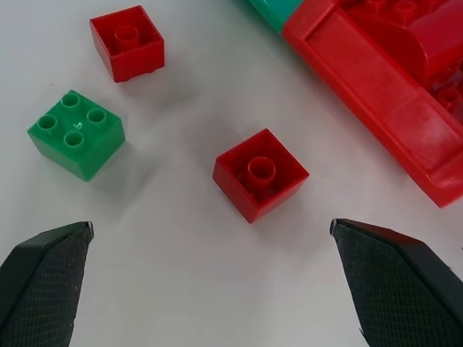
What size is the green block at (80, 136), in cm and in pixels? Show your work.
Actual size ≈ 3.5 cm
Opposite edges: (51, 109), (106, 159)
Apparent size = √((106 - 51)² + (159 - 109)²) = 74 px
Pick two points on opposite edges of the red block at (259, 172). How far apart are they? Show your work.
Actual size ≈ 3.6 cm
Opposite edges: (228, 197), (287, 150)
Apparent size = √((287 - 228)² + (197 - 150)²) = 75 px
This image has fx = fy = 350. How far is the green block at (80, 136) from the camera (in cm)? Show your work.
Depth = focal length · actual size / apparent size = 350 · 3.5 / 74 = 16.6 cm
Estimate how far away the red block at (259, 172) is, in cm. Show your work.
Depth = focal length · actual size / apparent size = 350 · 3.6 / 75 = 16.8 cm
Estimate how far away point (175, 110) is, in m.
0.20
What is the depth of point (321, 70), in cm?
18.4
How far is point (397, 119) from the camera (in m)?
0.17
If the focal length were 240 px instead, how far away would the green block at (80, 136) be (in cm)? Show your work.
Depth = focal length · actual size / apparent size = 240 · 3.5 / 74 = 11.4 cm
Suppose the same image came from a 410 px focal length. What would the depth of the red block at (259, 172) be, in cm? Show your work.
Depth = focal length · actual size / apparent size = 410 · 3.6 / 75 = 19.7 cm
